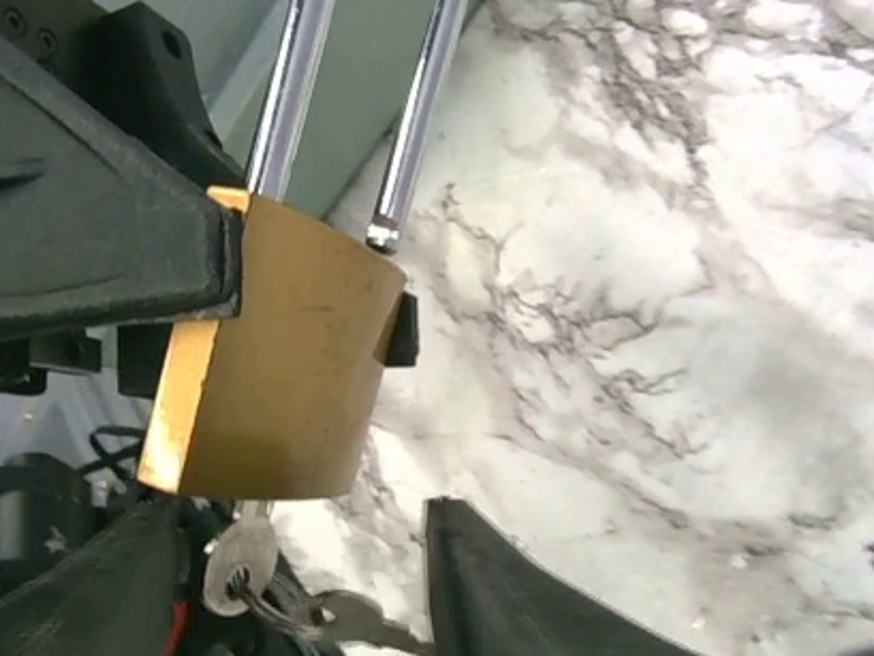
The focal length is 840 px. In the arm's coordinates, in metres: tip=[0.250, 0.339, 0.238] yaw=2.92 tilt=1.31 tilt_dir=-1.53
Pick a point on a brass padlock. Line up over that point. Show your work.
Brass padlock: at (278, 370)
Going straight down, the gripper lands at: (757, 603)
Offset right in the picture ≈ 0.018 m (measured parallel to the ground, though from here the point appears left of the landing spot)
Offset up in the picture ≈ 0.016 m
Picture right, in the arm's axes = (cos(yaw), sin(yaw)) = (cos(2.92), sin(2.92)) = (-0.976, 0.220)
Picture up, in the arm's axes = (-sin(yaw), cos(yaw)) = (-0.220, -0.976)
Move = offset right × picture right + offset up × picture up = 0.018 × (-0.976, 0.220) + 0.016 × (-0.220, -0.976) = (-0.021, -0.012) m
Target = tip + move = (0.250, 0.339) + (-0.021, -0.012) = (0.229, 0.327) m
Length of the move = √((-0.021)² + (-0.012)²) = 0.024 m
Lined up before the move (within 0.02 m)? 0.024 ≥ 0.02, so no
